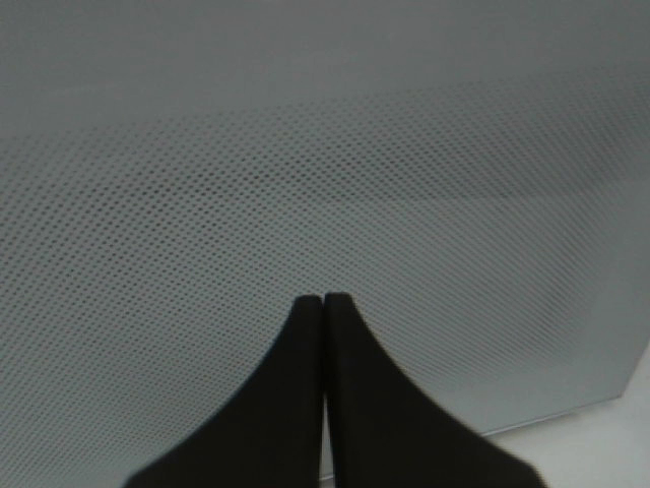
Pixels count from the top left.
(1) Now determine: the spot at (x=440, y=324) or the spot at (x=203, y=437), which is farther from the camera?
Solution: spot at (x=440, y=324)
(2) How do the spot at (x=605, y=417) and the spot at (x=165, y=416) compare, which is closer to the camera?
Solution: spot at (x=165, y=416)
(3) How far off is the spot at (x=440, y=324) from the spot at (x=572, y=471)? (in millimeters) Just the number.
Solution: 102
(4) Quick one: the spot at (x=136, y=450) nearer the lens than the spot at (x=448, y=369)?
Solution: Yes.
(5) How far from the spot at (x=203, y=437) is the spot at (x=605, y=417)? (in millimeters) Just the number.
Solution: 317
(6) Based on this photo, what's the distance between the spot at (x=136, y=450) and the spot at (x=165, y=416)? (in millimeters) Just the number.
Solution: 26
